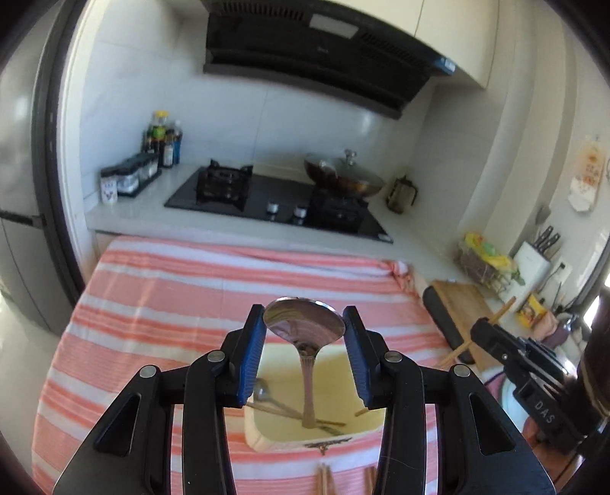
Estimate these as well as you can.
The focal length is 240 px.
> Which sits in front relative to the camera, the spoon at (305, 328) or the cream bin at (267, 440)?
The spoon
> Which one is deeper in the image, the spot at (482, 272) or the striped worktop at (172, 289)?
The spot at (482, 272)
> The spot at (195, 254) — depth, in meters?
0.524 m
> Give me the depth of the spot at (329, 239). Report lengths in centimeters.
67.6 cm
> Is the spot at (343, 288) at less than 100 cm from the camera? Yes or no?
Yes
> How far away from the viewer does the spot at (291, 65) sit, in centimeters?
69.0 cm
